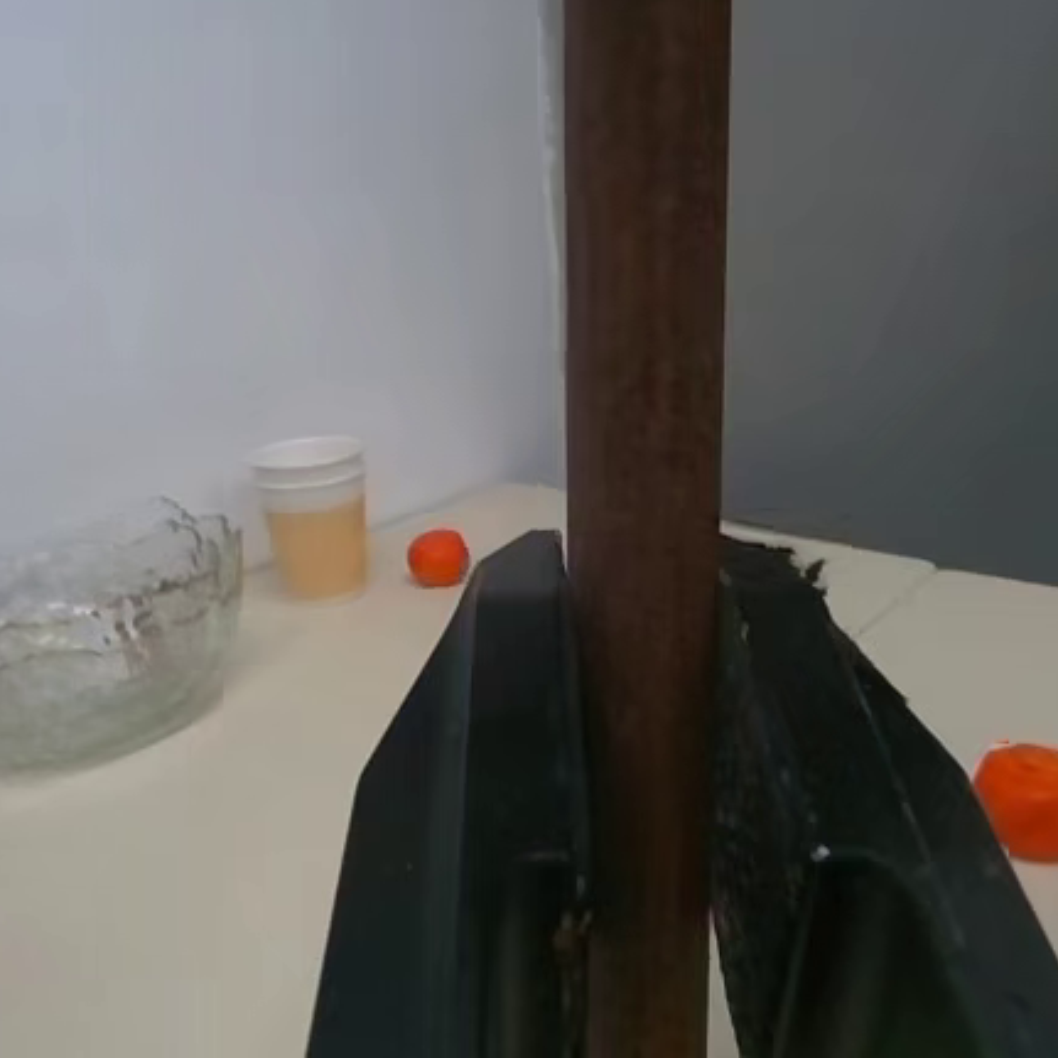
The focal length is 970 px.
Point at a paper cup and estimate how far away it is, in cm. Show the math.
Location: (310, 479)
Endpoints: (268, 524), (363, 514)
Size in the image = sqrt((363 - 268)**2 + (524 - 514)**2) = 96 px
True size ~ 6.1 cm
Depth = focal length * true size / size in the image = 970 * 6.1 / 96 = 61.6 cm
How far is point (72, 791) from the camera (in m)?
0.433
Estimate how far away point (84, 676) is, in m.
0.435
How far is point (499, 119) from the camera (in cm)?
81.3
